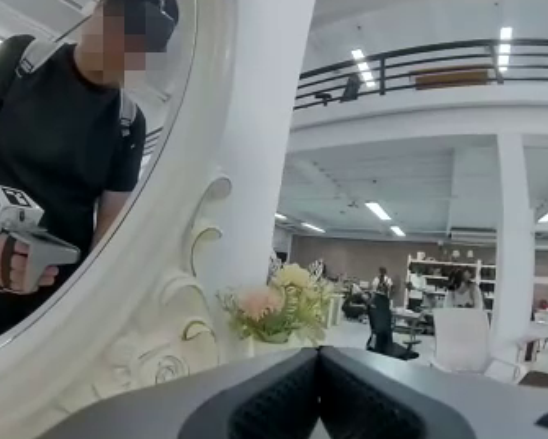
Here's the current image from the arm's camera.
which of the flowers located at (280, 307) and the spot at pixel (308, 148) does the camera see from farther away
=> The spot at pixel (308, 148).
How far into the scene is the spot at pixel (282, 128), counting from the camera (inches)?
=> Approximately 19.1 inches.
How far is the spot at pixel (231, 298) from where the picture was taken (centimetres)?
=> Approximately 33.4 centimetres.
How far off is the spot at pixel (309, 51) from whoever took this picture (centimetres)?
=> Approximately 409.2 centimetres.
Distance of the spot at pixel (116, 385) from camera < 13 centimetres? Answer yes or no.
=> No.
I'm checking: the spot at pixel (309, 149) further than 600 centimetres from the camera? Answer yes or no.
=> No.
